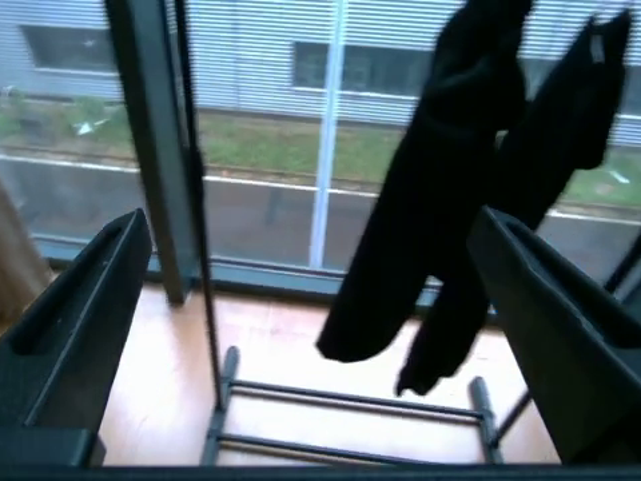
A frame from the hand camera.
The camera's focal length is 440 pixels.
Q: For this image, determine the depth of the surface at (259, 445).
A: roughly 1.163 m
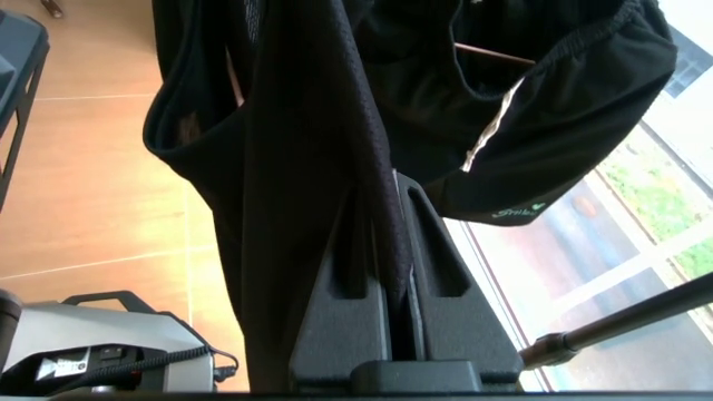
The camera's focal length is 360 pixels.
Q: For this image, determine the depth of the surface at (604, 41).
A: roughly 0.374 m
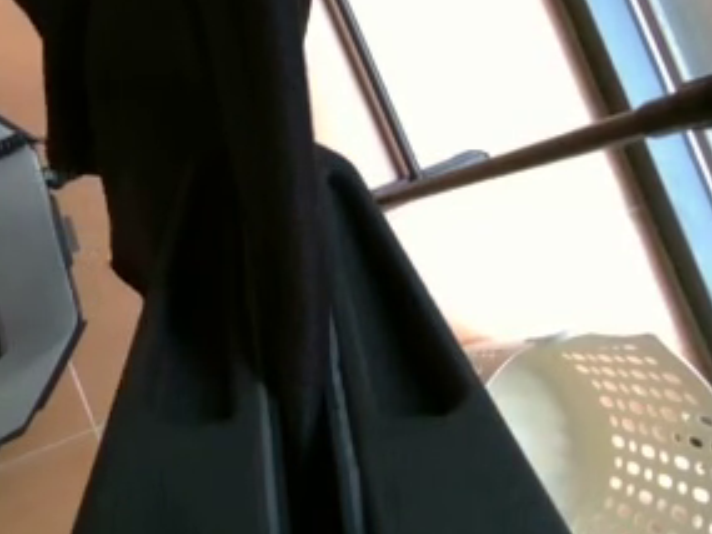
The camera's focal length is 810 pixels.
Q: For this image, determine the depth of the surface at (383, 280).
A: roughly 0.101 m
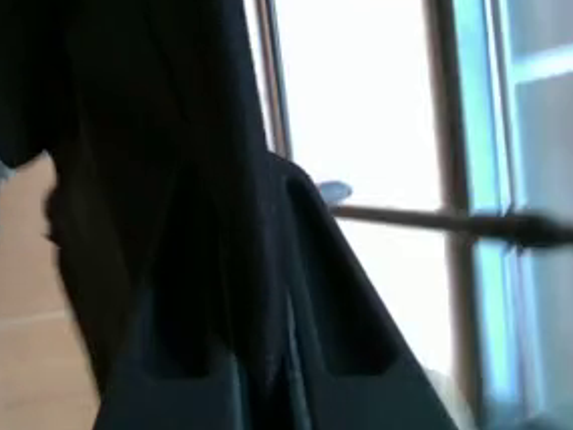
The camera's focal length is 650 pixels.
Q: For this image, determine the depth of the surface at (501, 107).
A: roughly 1.406 m
